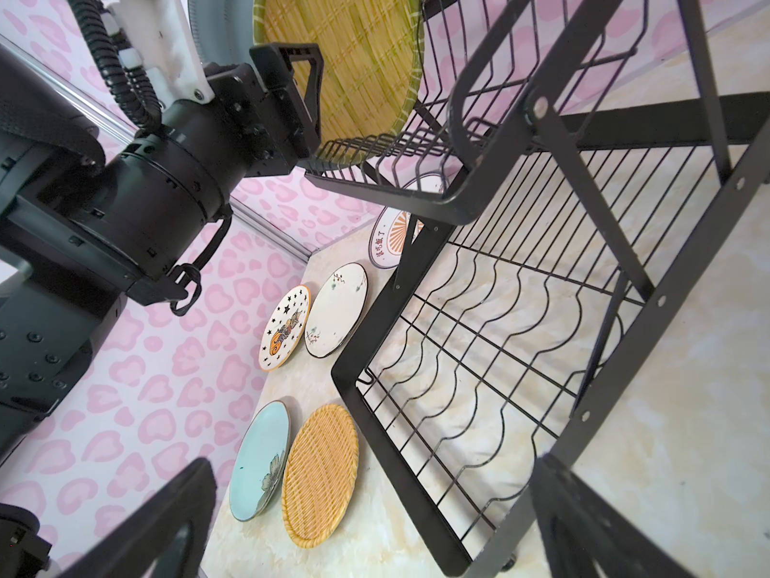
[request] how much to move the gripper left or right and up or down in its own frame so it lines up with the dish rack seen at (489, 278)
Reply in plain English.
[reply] In the tool frame, pointing the fingers straight at the dish rack seen at (489, 278) calls for a shift of 152 millimetres right and 80 millimetres down.
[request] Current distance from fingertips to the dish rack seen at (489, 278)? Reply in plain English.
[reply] From the end effector fingertips to the dish rack seen at (489, 278) it is 345 millimetres.
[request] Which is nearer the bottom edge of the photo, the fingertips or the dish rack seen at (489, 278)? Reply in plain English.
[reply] The fingertips are nearer the bottom of the photo than the dish rack seen at (489, 278).
